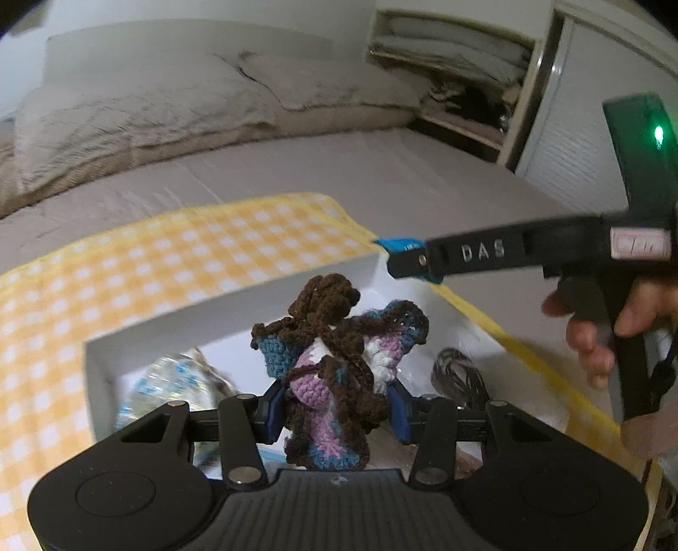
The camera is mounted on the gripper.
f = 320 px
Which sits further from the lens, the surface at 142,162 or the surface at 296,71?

Farther: the surface at 296,71

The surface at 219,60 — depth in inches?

Maybe 28.0 inches.

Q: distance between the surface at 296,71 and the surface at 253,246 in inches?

Close to 32.2 inches.

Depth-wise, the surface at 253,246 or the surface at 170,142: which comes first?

The surface at 253,246, it seems.

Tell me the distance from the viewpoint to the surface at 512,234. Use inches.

Somewhere near 4.8 inches.

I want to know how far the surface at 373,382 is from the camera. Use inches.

5.0 inches or so.

